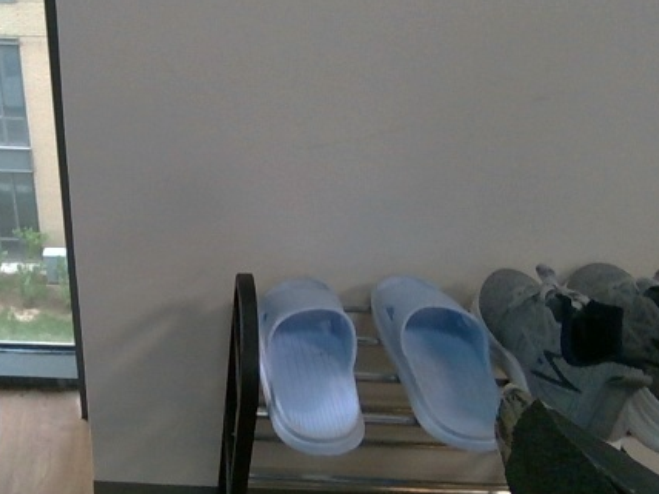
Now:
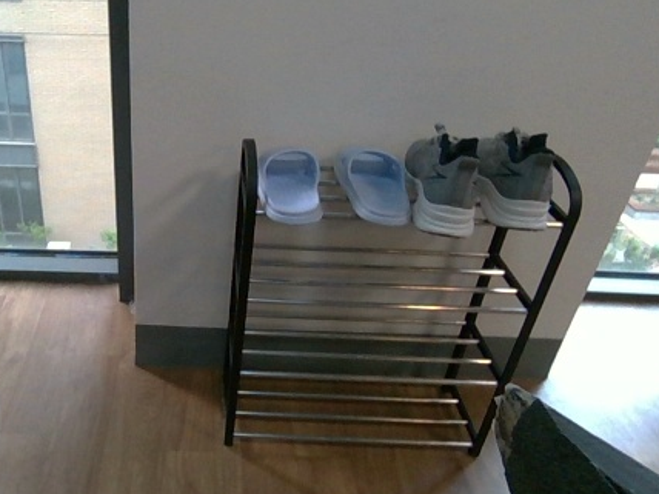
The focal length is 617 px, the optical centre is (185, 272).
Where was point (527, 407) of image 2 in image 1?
on the gripper
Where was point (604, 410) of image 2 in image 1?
hidden
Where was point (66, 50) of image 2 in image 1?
hidden
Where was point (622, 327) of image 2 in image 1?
hidden
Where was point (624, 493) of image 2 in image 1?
on the gripper
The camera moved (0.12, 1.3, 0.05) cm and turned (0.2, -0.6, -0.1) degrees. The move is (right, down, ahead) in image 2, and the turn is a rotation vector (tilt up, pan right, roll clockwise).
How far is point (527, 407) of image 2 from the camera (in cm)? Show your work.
Same point in image 1: it moves with the camera, so can't triangulate
Depth by eye ≈ 9.2 cm
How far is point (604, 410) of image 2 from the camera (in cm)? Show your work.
Same point in image 1: hidden, so can't triangulate
Depth by eye ≈ 124.4 cm
